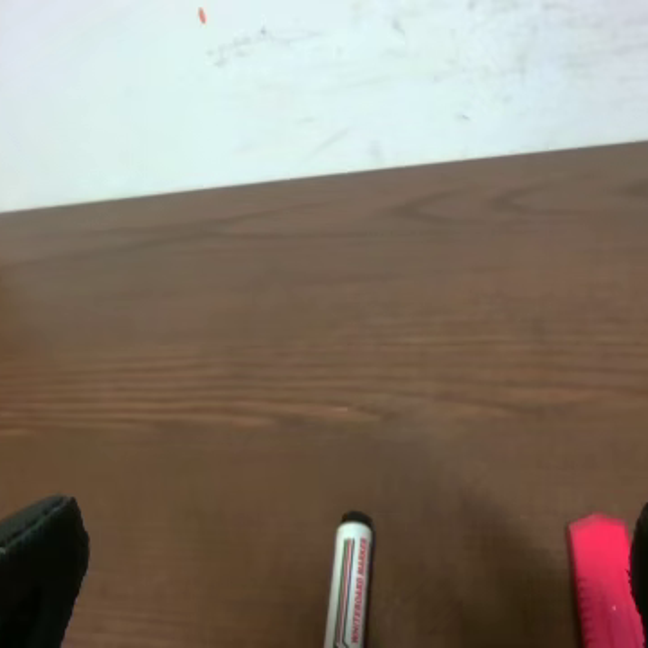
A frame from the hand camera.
finger alignment to the white marker seen at (357, 546):
right 0 centimetres; down 12 centimetres
fingertips to the white marker seen at (357, 546) along approach axis:
11 centimetres
